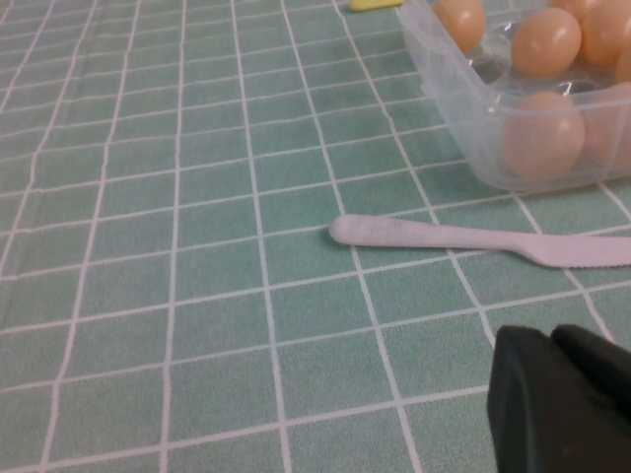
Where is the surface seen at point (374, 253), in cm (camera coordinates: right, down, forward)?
(2.9, 0.6, 30.7)

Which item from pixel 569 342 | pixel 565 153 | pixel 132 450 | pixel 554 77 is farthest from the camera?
pixel 554 77

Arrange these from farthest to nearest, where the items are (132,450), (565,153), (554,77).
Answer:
(554,77) > (565,153) > (132,450)

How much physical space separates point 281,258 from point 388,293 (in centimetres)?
6.1

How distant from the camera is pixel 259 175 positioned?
369mm

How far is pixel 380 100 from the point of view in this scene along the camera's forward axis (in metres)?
0.414

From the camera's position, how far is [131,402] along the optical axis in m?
0.259

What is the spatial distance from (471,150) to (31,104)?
0.347 meters

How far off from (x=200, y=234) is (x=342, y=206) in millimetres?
81

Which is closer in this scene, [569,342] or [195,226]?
[569,342]

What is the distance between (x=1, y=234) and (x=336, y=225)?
0.200 metres

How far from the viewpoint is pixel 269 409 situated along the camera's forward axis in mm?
248

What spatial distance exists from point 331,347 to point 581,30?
287 mm

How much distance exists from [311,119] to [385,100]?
53 millimetres

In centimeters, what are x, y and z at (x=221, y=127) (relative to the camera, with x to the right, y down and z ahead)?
(-6.7, -8.0, 41.6)

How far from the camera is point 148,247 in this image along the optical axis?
13.08 inches

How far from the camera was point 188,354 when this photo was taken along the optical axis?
0.898 ft

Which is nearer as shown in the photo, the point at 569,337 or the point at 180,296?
the point at 569,337

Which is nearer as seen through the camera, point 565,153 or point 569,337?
point 569,337

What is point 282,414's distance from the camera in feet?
0.805

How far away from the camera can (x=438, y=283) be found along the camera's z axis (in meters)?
0.287

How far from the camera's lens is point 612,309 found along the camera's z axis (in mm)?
262

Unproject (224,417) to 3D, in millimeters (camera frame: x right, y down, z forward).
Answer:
(-38, 72, 247)
